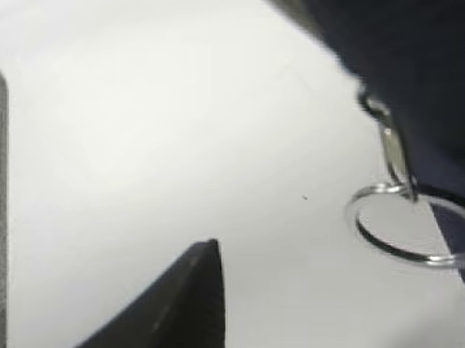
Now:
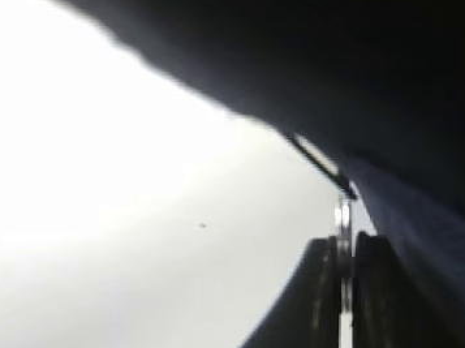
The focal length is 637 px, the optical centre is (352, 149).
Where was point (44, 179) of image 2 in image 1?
[146, 150]
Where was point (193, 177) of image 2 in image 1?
[293, 158]
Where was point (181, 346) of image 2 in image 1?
[285, 310]
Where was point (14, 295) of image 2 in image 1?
[119, 254]
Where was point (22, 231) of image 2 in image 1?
[125, 196]
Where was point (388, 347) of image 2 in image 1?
on the gripper
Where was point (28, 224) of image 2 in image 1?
[130, 191]
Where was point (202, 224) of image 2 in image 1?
[303, 202]
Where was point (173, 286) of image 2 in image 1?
[276, 255]
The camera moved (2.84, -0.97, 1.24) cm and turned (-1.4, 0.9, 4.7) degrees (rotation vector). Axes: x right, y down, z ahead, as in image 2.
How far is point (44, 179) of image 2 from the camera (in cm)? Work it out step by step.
Same point in image 1: (146, 150)
Lens distortion: small
Corrected for the turn = (146, 150) rotated by (1.4, -0.9, -4.7) degrees = (135, 152)
Parallax in x = 135 − 44 = 91 px
Pixels from centre = 135 − 352 = -217 px
Depth = (focal length × move right − pixels from centre × move ahead) ÷ parallax = (637 × 2.84 − (-217) × 1.24) ÷ 91 = (1809.08 − (-269.08)) ÷ 91 = 2078.16 ÷ 91 = 22.8 cm
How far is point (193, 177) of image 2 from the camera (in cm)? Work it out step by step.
Same point in image 1: (293, 158)
Lens distortion: small
Corrected for the turn = (293, 158) rotated by (1.4, -0.9, -4.7) degrees = (283, 148)
Parallax in x = 283 − 193 = 90 px
Pixels from centre = 283 − 352 = -69 px
Depth = (focal length × move right − pixels from centre × move ahead) ÷ parallax = (637 × 2.84 − (-69) × 1.24) ÷ 90 = (1809.08 − (-85.56)) ÷ 90 = 1894.64 ÷ 90 = 21.1 cm
